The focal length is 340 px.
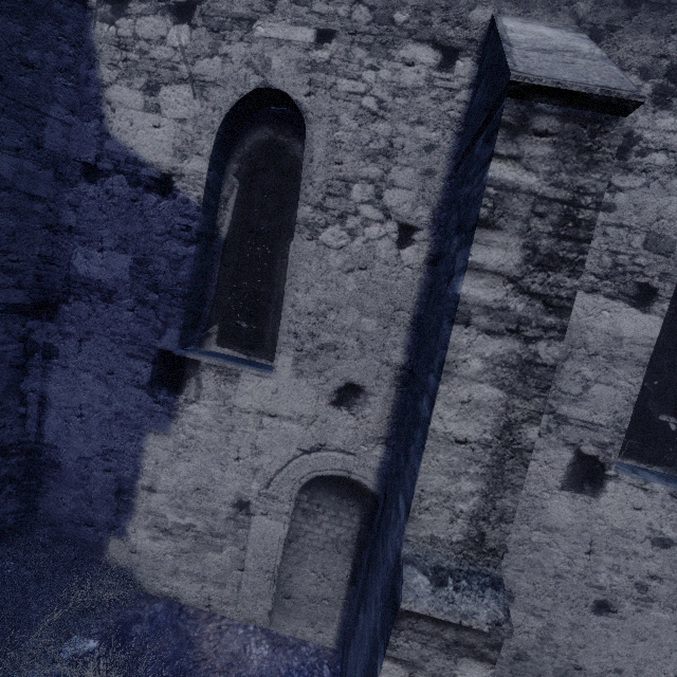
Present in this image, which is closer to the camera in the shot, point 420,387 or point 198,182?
point 420,387

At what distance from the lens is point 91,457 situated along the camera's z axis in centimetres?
370

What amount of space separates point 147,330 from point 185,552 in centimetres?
246

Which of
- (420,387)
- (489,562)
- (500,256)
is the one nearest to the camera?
(500,256)

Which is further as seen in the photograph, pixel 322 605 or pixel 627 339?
pixel 322 605

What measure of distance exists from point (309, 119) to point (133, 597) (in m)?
5.17

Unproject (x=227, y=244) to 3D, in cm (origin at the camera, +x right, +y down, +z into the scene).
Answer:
(-118, -100, 362)

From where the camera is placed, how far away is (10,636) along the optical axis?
9.89 ft

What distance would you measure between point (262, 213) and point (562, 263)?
277cm

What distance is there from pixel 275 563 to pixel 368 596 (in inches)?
48.4

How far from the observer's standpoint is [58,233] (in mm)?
3441

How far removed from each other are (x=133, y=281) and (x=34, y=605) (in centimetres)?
316

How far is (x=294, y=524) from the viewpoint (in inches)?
140

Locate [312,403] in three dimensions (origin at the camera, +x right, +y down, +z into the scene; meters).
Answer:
(-0.26, 0.65, 3.38)

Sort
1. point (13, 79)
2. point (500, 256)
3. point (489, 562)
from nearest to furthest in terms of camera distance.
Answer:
point (500, 256) → point (489, 562) → point (13, 79)

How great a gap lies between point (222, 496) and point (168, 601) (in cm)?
144

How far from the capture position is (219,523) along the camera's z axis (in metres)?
3.63

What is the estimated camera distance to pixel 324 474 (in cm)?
345

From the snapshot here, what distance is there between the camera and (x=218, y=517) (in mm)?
3625

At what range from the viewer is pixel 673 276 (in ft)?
9.60

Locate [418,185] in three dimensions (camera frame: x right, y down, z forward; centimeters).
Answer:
(72, -138, 305)

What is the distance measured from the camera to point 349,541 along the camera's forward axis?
3504 mm
